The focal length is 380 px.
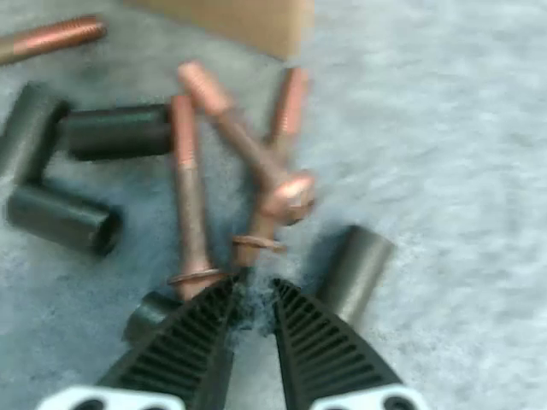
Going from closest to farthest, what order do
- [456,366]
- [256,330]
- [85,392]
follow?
[85,392] < [256,330] < [456,366]

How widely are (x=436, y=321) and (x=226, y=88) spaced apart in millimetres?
114

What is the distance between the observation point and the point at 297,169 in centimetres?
14.2

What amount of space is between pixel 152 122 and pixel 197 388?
8.9cm

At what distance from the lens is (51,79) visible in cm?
15.1

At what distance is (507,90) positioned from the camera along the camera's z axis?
0.470ft

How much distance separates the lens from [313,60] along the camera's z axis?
0.485ft

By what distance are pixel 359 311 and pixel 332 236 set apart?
2.9cm

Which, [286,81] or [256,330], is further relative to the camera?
[286,81]

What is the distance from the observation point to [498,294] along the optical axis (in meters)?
0.133

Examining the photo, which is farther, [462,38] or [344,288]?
[462,38]

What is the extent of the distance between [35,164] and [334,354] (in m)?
0.121

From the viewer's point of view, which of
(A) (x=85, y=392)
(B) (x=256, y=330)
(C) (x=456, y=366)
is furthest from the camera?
(C) (x=456, y=366)

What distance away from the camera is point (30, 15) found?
0.511 feet

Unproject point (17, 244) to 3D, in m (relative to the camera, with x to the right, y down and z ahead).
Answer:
(-0.098, 0.014, 0.142)

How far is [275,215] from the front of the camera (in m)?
0.120

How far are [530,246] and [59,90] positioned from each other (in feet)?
0.603

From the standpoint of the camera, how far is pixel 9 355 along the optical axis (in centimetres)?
13.6

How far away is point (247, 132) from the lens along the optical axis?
0.428ft

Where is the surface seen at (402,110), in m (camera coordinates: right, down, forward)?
(0.044, -0.035, 0.143)

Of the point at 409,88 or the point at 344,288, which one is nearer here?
the point at 344,288

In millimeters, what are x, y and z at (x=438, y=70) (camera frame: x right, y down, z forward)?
(58, -51, 145)
